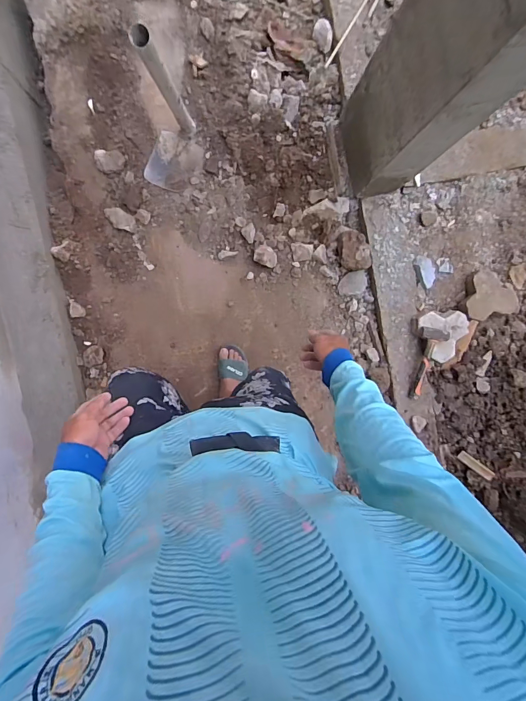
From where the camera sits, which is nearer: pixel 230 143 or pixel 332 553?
pixel 332 553

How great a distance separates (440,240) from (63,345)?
1.478 metres

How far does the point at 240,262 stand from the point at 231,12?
0.909 metres

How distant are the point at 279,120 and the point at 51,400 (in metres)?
1.278

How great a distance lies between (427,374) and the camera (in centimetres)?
150.4

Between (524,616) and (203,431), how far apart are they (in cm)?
42.1

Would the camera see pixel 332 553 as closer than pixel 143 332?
Yes

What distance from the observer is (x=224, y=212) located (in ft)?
4.487

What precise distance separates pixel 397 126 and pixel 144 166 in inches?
34.18

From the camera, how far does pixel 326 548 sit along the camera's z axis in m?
0.255

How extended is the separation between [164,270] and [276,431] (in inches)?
40.29

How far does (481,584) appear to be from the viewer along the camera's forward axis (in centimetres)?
23.7

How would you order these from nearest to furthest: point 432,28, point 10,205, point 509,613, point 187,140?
point 509,613 < point 432,28 < point 10,205 < point 187,140

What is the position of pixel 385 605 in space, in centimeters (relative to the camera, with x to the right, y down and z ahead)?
(7.2, 15.0, 22.1)

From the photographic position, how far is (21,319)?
4.193 feet

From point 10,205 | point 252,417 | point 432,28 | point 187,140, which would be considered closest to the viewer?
point 252,417

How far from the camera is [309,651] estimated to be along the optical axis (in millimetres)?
199

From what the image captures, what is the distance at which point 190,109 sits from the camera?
1392 millimetres

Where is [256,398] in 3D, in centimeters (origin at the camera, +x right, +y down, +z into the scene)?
(-1.3, 9.1, 70.5)

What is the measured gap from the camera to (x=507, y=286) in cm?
148.4

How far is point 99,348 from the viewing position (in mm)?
1384

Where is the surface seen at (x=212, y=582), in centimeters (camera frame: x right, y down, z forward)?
(-3.4, 15.7, 25.4)

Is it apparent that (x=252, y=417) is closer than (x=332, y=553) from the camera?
No
